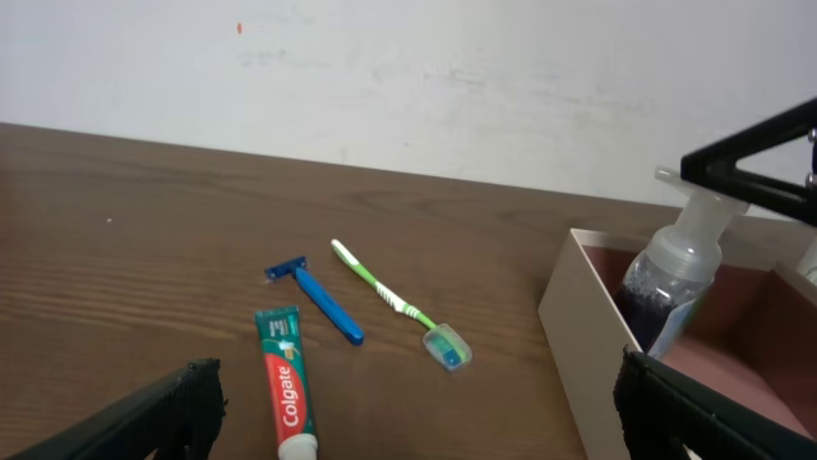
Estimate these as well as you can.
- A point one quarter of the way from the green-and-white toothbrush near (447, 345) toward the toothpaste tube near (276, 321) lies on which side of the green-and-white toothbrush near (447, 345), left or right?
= left
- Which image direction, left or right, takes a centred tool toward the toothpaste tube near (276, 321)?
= left
